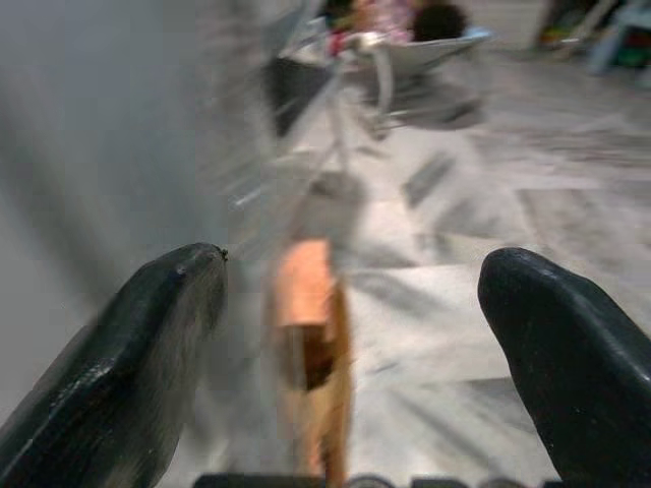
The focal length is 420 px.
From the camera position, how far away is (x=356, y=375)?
856 millimetres

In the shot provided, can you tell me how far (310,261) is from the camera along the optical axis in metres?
0.826

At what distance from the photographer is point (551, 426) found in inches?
2.92

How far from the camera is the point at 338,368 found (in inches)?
32.32

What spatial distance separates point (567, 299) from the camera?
0.072 metres

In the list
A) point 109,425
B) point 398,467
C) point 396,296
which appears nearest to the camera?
point 109,425

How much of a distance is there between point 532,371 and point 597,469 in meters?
0.019

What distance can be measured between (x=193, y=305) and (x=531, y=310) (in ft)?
0.216

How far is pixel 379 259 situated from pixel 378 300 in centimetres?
12.9

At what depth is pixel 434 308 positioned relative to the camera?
38.30 inches

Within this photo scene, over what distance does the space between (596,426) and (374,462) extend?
77.8 cm

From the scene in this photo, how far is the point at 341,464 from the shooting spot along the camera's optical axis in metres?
0.725

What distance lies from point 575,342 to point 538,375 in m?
0.013

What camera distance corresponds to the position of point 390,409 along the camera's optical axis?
0.814 m

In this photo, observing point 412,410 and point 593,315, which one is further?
point 412,410

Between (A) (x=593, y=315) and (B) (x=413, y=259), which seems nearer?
(A) (x=593, y=315)

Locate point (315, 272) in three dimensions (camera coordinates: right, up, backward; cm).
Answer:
(-2.4, -5.8, -80.6)

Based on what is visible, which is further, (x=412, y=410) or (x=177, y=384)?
(x=412, y=410)

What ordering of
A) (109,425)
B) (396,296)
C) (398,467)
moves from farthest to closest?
1. (396,296)
2. (398,467)
3. (109,425)

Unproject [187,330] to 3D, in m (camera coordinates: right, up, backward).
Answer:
(-0.026, -0.017, -0.078)

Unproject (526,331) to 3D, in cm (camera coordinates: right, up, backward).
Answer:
(3.9, -1.8, -8.3)

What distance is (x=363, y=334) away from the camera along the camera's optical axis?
3.017 feet
